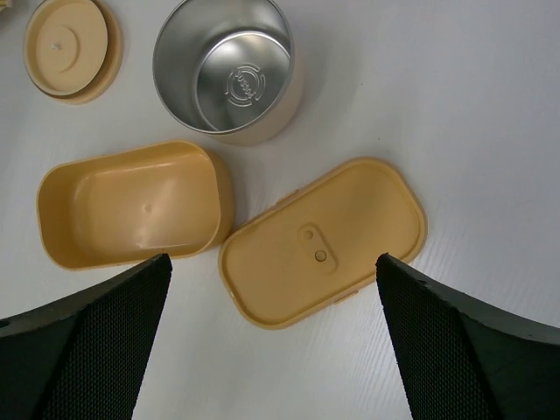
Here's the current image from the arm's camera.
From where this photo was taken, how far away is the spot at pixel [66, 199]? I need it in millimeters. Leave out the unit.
351
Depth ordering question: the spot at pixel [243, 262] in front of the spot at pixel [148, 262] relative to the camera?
No
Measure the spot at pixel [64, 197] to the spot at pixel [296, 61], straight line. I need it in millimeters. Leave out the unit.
269
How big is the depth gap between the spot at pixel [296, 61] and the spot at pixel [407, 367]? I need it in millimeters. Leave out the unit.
140
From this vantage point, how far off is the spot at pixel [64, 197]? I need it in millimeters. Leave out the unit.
348
